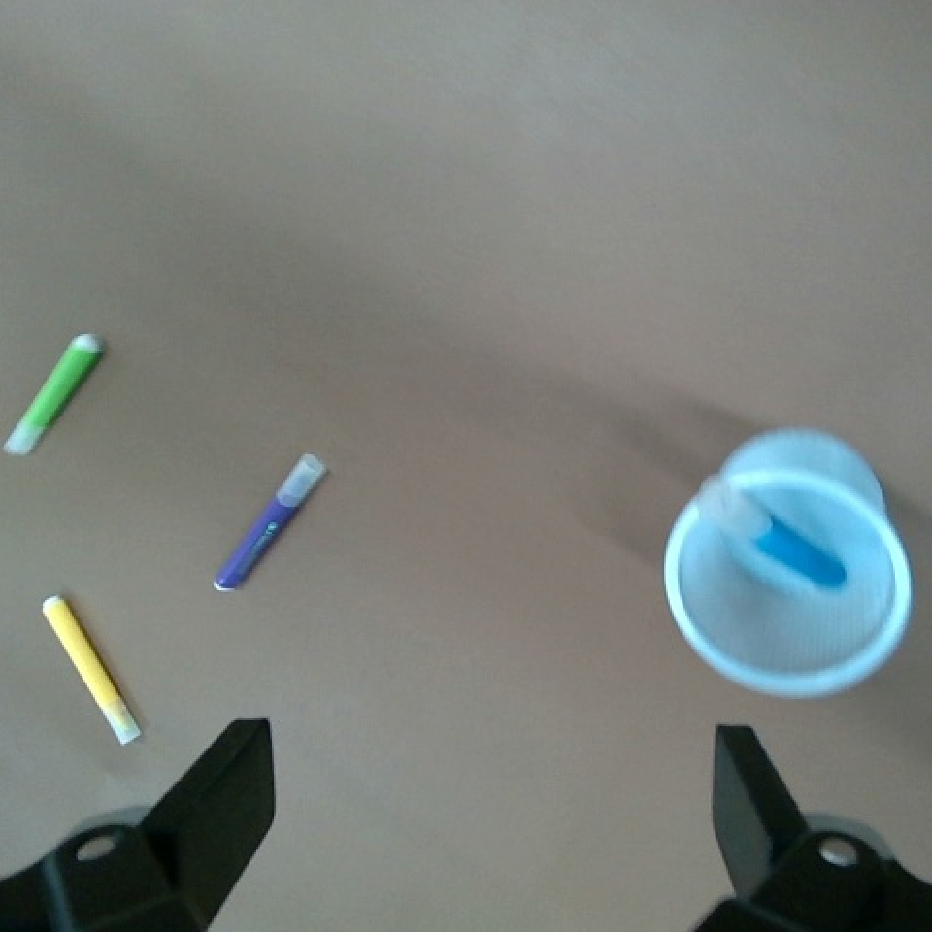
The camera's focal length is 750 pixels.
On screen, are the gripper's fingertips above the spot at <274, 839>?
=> yes
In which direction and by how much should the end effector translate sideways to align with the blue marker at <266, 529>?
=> left: 17.2 cm
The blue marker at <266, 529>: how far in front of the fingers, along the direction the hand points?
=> 33.0 cm
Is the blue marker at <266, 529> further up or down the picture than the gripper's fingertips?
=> up
